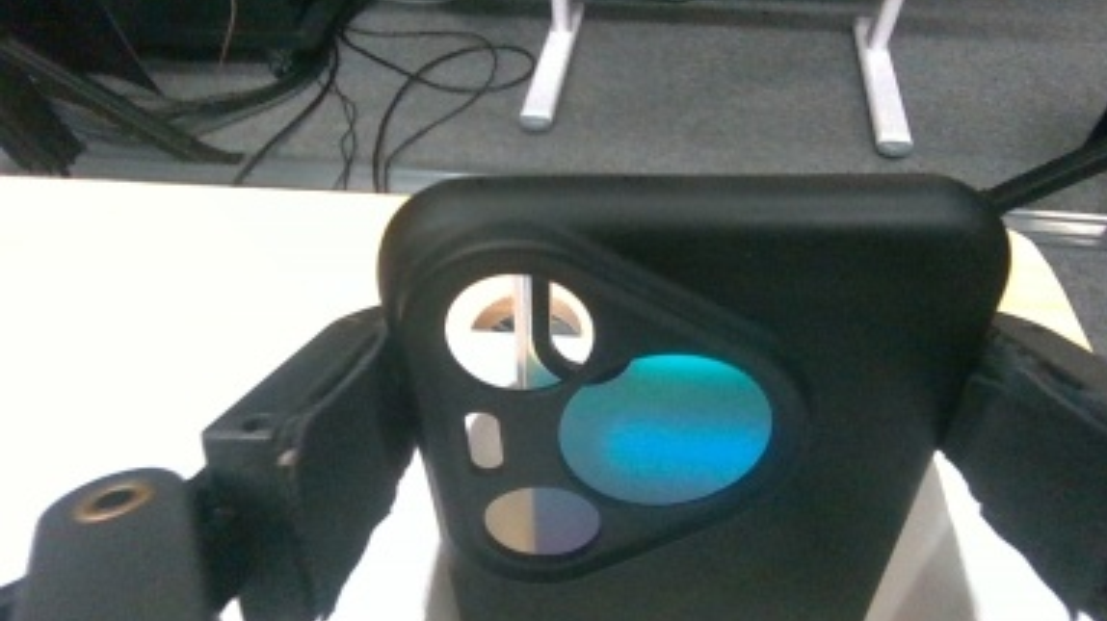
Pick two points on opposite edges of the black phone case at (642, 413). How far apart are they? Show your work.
Actual size ≈ 7.3 cm
Edge pixels: (414, 413), (952, 413)
Apparent size = 952 − 414 = 538 px
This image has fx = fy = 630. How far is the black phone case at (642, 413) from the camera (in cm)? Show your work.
Depth = focal length × actual size ÷ apparent size = 630 × 7.3 ÷ 538 = 8.5 cm
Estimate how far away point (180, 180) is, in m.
1.239
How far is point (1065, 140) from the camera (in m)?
1.335
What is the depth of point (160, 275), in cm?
29.0
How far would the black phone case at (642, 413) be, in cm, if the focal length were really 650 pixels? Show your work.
Depth = focal length × actual size ÷ apparent size = 650 × 7.3 ÷ 538 = 8.8 cm
